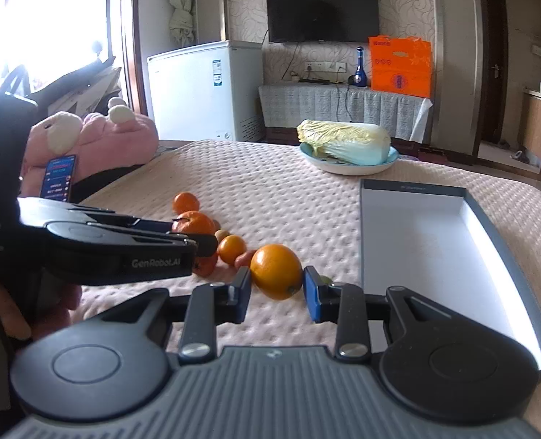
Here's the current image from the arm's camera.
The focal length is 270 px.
Report the depth value at the smooth orange at (276, 272). Measure in millimetres. Leave out the unit.

138

distance pixel (316, 32) and the smooth orange at (276, 272)
Measure in millimetres. Leave out the unit.

2209

What's the range from the camera to pixel (289, 336)? Measure in millimetres. Leave out the unit.

212

How far from the camera would you say pixel (93, 16) is? Measure in millimetres. Leave out the unit.

1311

Camera-to-pixel (195, 150) range? Measure in millimetres. Leave out the unit.

651

Depth comparison between pixel (288, 103) and pixel (163, 265): which is farther?

pixel (288, 103)

